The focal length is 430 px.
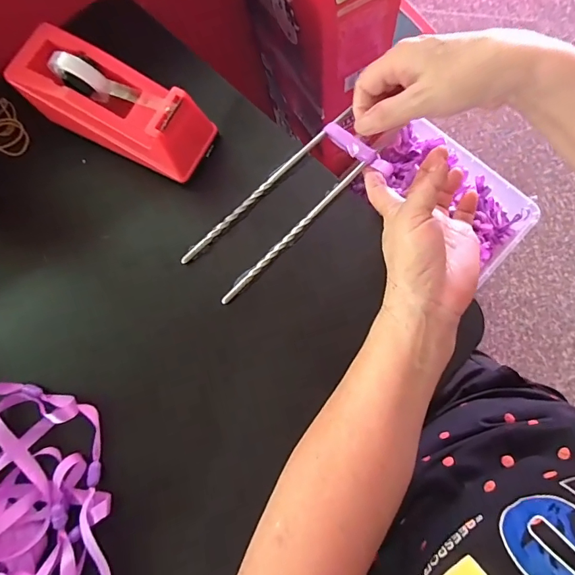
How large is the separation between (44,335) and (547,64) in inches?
17.49

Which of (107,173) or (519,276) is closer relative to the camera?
(107,173)

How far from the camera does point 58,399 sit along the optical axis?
35.1cm

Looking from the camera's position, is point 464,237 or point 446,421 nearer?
point 464,237

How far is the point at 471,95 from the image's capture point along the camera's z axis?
0.873 ft

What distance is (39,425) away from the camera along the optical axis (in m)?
0.35

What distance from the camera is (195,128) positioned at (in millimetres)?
351

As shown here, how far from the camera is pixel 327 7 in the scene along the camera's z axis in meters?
0.40

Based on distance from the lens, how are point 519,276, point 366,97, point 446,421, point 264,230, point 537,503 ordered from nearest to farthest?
point 537,503 < point 366,97 < point 264,230 < point 446,421 < point 519,276

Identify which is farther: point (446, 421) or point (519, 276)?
point (519, 276)

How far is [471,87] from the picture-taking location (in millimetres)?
264

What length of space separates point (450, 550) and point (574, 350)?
1.00m

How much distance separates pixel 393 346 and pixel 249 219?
0.544 feet

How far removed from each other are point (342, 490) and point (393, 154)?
66.5 cm

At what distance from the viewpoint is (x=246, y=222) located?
1.206 ft

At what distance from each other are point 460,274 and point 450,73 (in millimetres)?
137

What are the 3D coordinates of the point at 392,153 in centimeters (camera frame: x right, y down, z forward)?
(20.1, -25.6, 78.5)

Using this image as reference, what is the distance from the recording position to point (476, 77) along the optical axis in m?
0.26

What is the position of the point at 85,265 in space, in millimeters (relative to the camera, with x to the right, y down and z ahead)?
(-189, -22, 416)

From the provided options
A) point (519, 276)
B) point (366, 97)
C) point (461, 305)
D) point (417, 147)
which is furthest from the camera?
point (519, 276)

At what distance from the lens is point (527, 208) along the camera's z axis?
0.70m

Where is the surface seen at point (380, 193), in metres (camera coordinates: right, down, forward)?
(0.079, -0.080, 0.351)

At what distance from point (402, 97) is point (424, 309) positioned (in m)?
0.15
